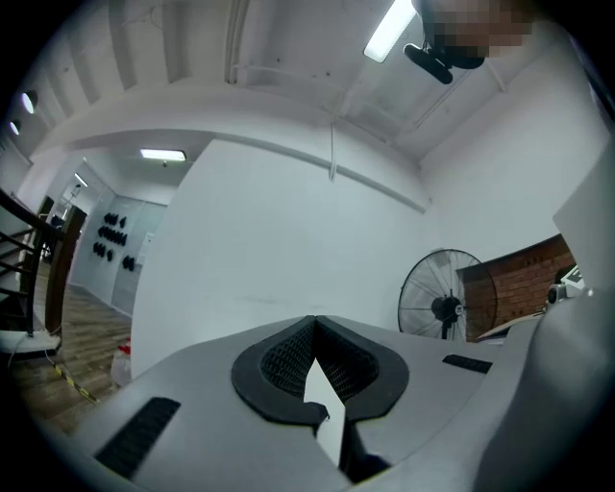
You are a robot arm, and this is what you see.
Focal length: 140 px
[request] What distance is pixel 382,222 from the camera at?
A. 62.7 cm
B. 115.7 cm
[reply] B
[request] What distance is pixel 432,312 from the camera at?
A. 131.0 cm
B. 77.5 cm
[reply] B
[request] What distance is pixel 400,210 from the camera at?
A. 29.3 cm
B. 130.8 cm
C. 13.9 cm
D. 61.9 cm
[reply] B
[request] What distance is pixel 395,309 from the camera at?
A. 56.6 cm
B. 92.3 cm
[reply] B
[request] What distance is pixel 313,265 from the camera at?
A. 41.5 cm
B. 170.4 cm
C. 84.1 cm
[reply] C
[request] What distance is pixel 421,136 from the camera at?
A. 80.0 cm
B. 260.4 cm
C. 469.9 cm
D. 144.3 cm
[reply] D
